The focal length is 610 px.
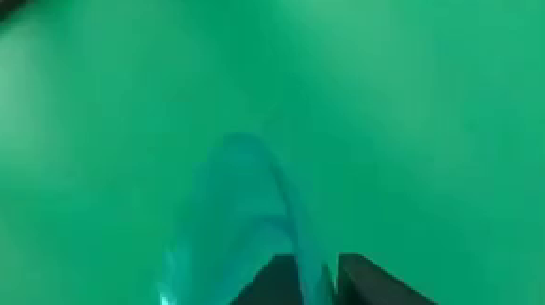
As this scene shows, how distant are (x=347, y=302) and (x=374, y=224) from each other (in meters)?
0.206

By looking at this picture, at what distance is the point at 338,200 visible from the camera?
31.2cm

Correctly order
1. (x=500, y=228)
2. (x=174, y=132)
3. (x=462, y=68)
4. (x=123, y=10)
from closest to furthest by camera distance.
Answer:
(x=500, y=228), (x=462, y=68), (x=174, y=132), (x=123, y=10)

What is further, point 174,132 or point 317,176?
point 174,132

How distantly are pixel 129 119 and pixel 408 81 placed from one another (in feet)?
0.610

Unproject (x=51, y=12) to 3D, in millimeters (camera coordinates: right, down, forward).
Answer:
(-188, -120, 520)

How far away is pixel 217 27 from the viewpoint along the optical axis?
0.417m

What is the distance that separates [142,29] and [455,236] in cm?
28.1

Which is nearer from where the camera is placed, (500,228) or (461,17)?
(500,228)

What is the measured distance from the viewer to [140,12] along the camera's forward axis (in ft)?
1.522

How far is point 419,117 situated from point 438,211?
54 millimetres

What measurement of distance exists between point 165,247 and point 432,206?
0.486ft

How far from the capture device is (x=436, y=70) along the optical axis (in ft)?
1.072

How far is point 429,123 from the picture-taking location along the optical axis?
313 millimetres

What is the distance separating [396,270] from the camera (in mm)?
281

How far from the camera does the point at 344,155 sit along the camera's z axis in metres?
0.323

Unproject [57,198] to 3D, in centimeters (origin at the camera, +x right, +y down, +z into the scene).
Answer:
(-14.2, 3.1, 39.9)

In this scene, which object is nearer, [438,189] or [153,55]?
[438,189]

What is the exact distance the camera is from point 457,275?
0.269 meters

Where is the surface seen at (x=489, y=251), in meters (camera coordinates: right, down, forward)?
(0.095, 0.044, 0.269)

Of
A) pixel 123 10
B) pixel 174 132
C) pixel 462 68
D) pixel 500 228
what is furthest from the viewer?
pixel 123 10

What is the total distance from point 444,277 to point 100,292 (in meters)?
0.190

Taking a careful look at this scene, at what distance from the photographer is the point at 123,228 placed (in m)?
0.362
